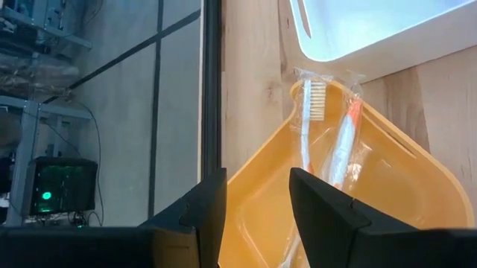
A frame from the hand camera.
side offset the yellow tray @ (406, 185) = Right by 12.9 centimeters
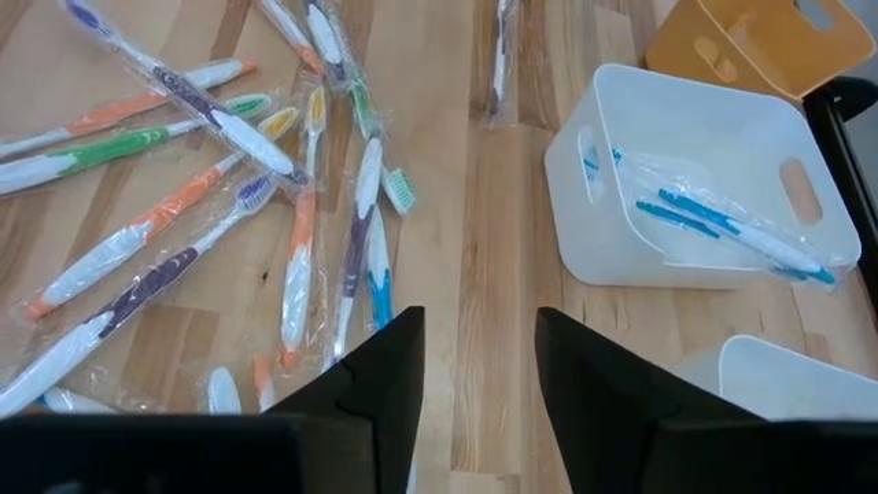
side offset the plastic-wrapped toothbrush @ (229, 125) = Left by 13.7 centimeters
